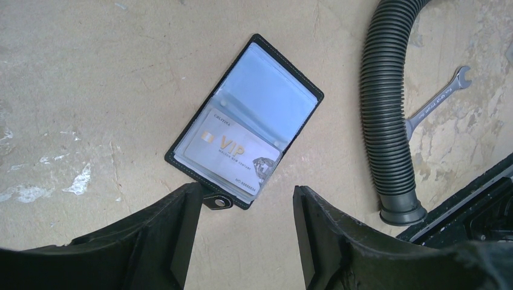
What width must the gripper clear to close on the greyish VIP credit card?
5.4cm
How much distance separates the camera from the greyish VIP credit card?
26.1cm
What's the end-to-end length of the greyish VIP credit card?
8.7cm
